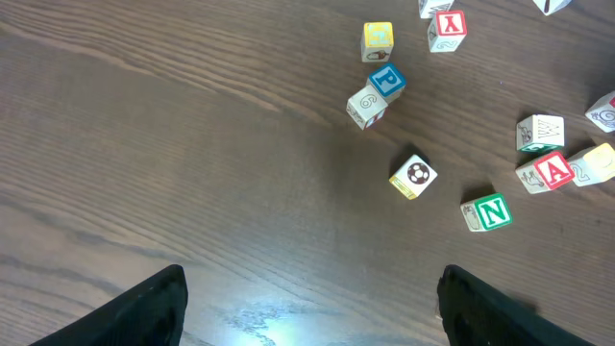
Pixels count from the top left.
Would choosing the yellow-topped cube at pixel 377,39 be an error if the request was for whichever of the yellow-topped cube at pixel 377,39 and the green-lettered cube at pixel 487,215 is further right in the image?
Yes.

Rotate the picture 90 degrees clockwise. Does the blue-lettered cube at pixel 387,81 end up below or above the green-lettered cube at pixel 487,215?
Above.

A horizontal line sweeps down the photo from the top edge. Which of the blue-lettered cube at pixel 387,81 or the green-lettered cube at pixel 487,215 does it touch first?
The blue-lettered cube.

